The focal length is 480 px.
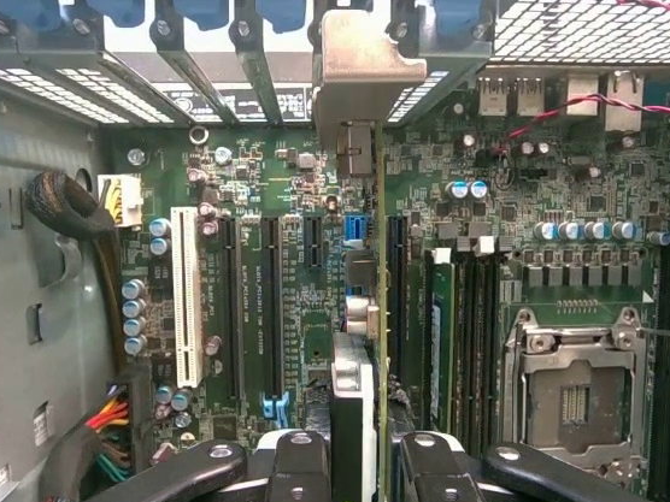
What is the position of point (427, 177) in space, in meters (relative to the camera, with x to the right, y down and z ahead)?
(0.046, -0.036, 0.237)

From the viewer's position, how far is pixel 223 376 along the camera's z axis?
0.783 ft

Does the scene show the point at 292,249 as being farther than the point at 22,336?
Yes

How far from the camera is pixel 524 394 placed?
0.243 m

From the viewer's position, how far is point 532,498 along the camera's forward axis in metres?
0.093

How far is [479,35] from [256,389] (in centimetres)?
18.8

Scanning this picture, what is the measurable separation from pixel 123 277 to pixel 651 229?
26.8 cm

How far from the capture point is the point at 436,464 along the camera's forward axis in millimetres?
97

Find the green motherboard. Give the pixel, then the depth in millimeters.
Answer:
[306, 202], 235 millimeters

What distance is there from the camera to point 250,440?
242mm

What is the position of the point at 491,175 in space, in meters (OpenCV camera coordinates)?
(0.078, -0.038, 0.238)

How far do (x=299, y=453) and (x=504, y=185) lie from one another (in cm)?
18.3

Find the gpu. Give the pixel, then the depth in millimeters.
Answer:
(353, 402), 120 millimeters

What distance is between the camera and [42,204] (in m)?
0.165

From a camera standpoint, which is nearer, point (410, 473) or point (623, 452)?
point (410, 473)

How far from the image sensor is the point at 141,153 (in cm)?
22.8

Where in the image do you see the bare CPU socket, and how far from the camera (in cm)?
(571, 407), 24.8 cm

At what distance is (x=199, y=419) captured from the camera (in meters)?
0.239

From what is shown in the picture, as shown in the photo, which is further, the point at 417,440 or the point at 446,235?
the point at 446,235

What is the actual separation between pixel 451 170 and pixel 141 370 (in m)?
0.180
